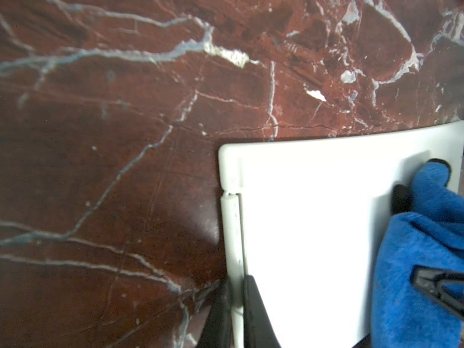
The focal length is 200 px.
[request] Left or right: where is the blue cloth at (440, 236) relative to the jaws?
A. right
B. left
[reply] A.
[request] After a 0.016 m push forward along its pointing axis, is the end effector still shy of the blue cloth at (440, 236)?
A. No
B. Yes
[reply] B.
